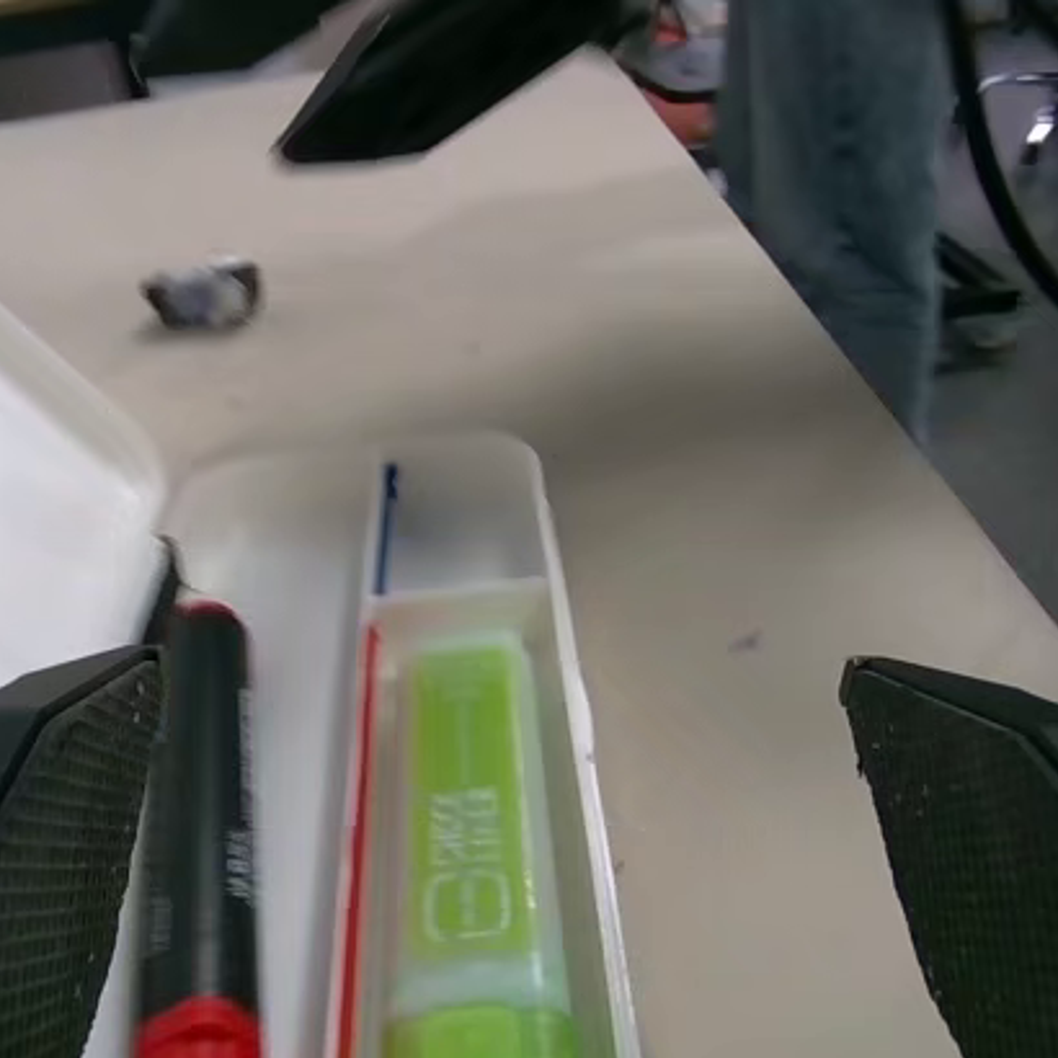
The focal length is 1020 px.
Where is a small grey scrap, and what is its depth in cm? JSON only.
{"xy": [202, 292], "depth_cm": 34.1}
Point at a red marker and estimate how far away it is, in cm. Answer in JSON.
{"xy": [197, 984], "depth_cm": 14.9}
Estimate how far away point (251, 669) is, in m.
0.208
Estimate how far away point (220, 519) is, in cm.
25.5
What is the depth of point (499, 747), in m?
0.186
